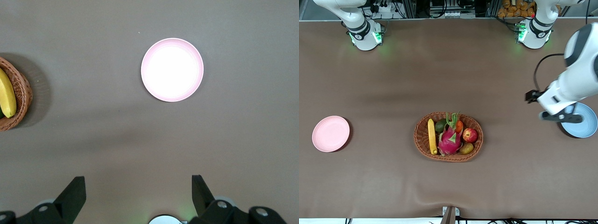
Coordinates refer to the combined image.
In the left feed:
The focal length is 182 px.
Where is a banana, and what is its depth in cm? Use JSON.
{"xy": [6, 95], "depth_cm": 55.6}
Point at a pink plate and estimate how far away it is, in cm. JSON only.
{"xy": [172, 69], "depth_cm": 58.4}
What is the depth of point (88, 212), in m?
0.704
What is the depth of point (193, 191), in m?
0.142
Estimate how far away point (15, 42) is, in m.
0.582
